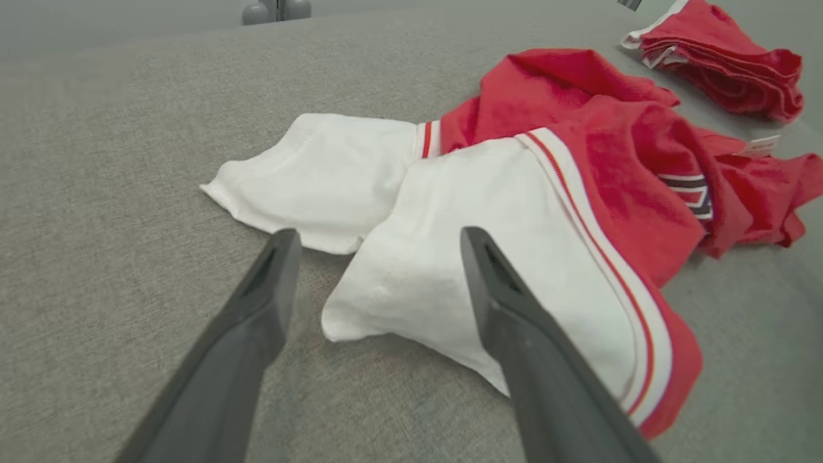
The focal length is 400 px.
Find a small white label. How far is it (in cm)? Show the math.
Pixel: (761, 145)
Edges: (736, 153), (777, 144)
Apparent size = √((777 − 736)² + (153 − 144)²) = 42 px
Real size ≈ 2.8 cm
Distance = focal length × real size ÷ apparent size = 400 × 2.8 ÷ 42 = 26.7 cm
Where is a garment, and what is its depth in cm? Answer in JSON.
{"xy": [696, 43], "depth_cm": 36.4}
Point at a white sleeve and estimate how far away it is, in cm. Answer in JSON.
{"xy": [316, 186], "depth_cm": 20.1}
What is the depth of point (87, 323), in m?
0.153
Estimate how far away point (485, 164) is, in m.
0.176
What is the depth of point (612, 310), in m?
0.148
